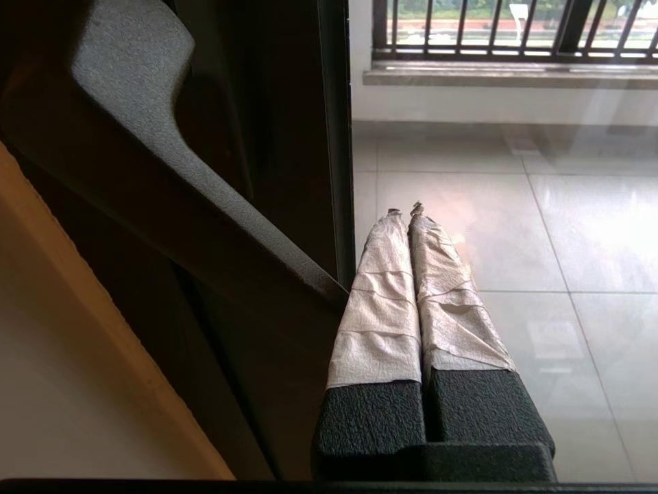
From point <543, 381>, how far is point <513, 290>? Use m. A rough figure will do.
0.4 metres
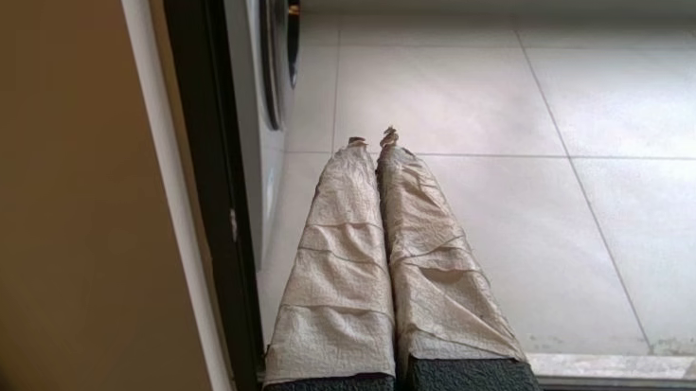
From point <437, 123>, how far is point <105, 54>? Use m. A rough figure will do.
1.6 metres
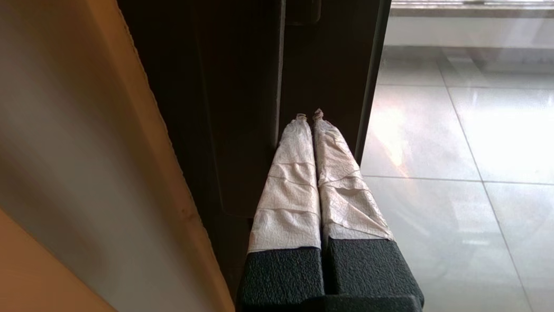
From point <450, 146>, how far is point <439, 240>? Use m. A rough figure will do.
0.5 metres
